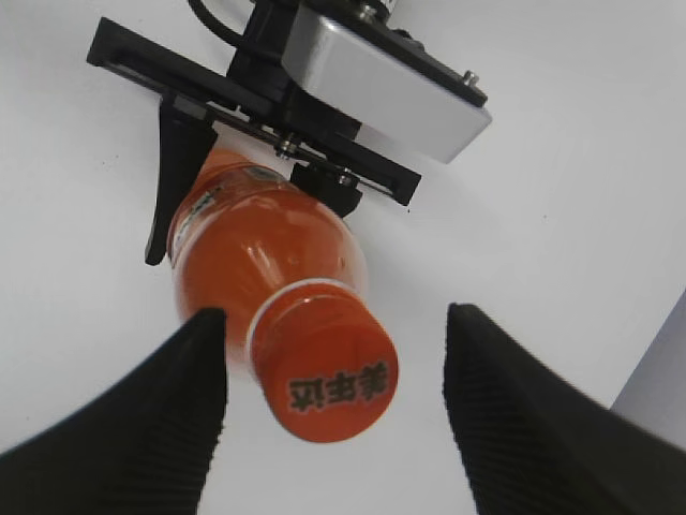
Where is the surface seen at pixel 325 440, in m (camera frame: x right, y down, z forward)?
(-0.004, 0.043, 0.112)

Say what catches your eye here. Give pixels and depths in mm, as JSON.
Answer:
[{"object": "cap", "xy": [333, 387], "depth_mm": 109}]

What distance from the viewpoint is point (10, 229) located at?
0.296 meters

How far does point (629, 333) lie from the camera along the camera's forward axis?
0.464 meters

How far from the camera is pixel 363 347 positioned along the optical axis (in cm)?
11.0

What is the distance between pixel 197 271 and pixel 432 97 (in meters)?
0.092

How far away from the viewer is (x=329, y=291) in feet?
0.386

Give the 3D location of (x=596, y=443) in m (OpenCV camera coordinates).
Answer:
(0.033, 0.027, 0.069)

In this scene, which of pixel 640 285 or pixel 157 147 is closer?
pixel 157 147

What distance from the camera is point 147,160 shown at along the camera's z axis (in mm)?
313

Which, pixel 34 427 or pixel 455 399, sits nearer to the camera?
pixel 455 399

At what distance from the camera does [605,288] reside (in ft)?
1.461

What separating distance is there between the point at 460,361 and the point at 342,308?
2.7cm

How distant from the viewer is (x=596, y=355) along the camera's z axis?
45.6 cm

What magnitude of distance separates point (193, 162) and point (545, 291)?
31.2 cm

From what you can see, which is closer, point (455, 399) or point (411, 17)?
point (455, 399)

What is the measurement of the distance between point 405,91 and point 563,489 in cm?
13.0

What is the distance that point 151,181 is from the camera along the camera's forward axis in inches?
12.43
